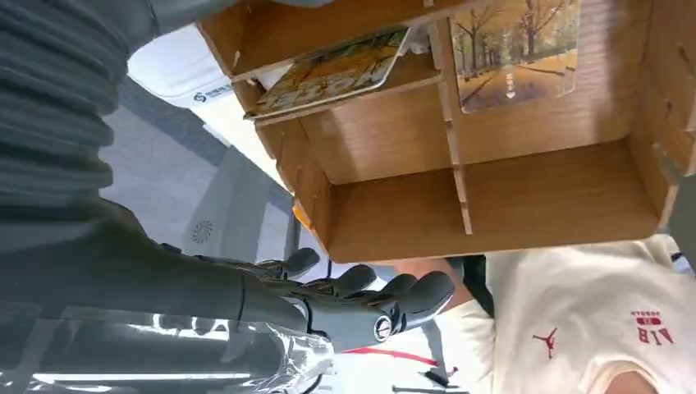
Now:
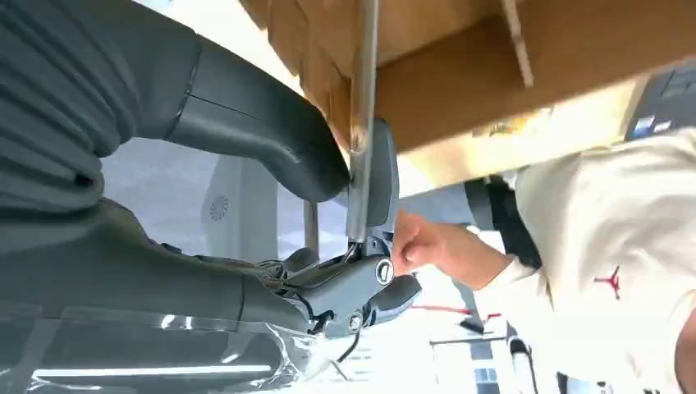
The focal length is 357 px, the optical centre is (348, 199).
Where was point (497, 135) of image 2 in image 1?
hidden
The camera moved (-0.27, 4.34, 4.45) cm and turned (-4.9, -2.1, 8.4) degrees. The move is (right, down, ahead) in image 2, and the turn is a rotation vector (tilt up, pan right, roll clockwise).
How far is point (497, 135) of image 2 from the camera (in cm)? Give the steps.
Match in image 1: hidden, so can't triangulate
Depth ≈ 46.6 cm
